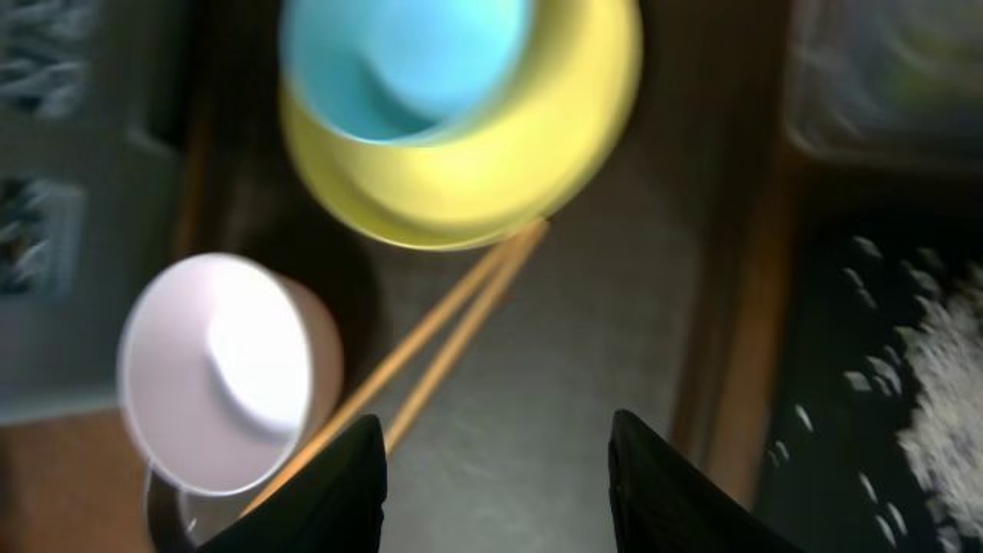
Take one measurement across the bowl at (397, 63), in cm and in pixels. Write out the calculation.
True size ≈ 10.7 cm
Opposite edges: (284, 72), (512, 72)
Size in the image = 512 − 284 = 228 px
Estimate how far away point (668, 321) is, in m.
0.229
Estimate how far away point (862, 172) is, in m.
0.208
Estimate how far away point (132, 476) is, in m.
0.321
